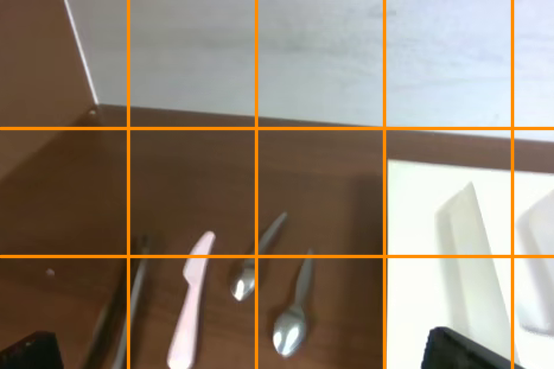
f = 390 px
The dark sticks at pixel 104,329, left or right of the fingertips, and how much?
Left 0.133 meters

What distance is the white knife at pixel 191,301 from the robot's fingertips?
~0.294 meters

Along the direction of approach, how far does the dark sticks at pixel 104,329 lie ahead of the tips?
~0.207 meters

